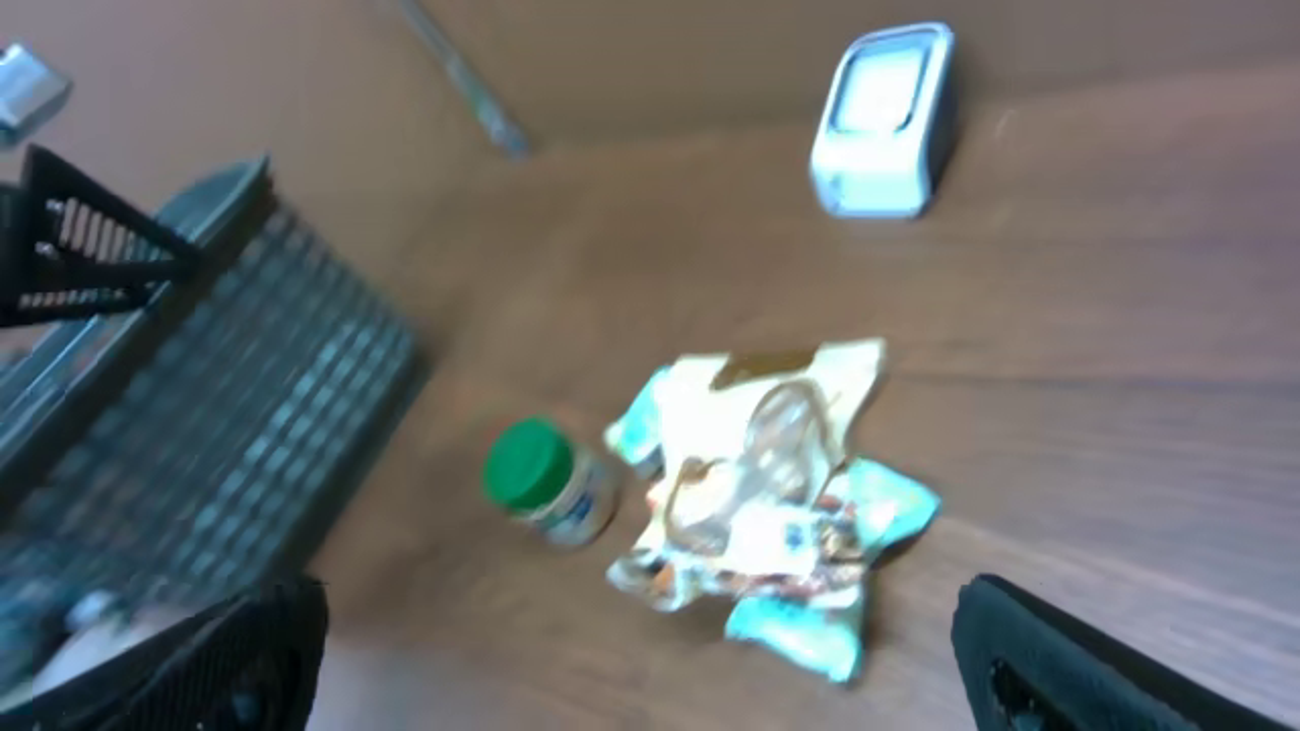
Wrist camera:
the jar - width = 66 mm
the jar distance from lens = 451 mm
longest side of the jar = 101 mm
